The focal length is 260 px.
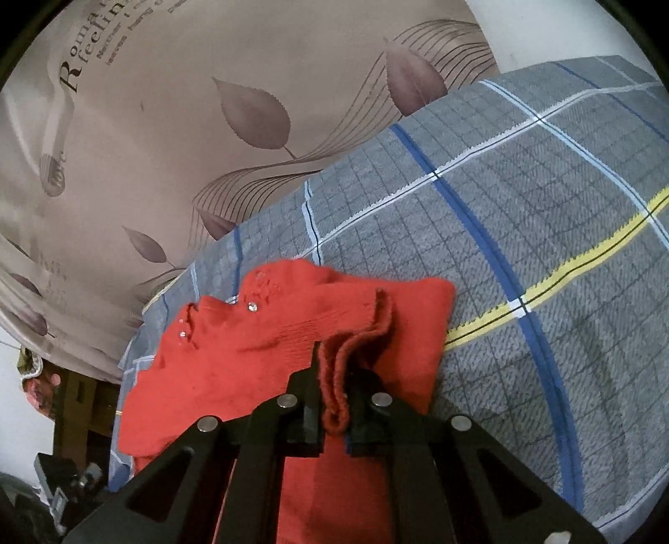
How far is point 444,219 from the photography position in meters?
0.14

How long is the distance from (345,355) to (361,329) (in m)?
0.02

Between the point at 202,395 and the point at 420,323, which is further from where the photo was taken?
the point at 202,395

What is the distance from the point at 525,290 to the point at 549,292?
0.01m

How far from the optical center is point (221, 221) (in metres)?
0.30

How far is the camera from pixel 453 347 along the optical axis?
10.2cm

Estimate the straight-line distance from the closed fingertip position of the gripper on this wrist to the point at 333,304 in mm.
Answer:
26

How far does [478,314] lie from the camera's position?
0.333 ft

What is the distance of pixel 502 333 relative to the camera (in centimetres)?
9.0

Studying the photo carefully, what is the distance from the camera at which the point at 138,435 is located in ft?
0.72

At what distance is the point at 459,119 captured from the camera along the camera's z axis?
0.514ft

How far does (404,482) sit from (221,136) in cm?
27.3

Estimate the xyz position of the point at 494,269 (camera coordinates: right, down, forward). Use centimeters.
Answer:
(7.6, -0.7, 10.5)

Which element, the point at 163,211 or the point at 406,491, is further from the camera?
the point at 163,211

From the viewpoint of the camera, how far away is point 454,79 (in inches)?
6.58

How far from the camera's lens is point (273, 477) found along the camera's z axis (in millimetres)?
50

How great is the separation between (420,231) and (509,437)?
119 mm

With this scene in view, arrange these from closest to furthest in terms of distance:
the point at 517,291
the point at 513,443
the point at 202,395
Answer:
the point at 513,443, the point at 517,291, the point at 202,395

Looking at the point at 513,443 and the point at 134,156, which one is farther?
the point at 134,156

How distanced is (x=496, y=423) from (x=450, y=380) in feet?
0.09

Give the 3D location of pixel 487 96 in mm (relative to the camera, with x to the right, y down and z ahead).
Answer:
(131, -160, 145)

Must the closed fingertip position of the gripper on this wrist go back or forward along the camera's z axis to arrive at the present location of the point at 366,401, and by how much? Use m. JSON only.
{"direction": "back", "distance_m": 0.049}

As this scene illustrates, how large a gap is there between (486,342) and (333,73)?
226 millimetres

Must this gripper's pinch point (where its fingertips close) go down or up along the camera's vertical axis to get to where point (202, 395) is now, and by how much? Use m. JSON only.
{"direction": "down", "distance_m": 0.049}

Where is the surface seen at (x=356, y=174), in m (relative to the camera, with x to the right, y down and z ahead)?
(0.020, -0.091, 0.202)

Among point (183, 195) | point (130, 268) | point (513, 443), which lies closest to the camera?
point (513, 443)

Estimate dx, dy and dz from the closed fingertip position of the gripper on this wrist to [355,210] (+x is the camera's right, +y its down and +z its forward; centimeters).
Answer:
(1.5, -9.2, 5.8)
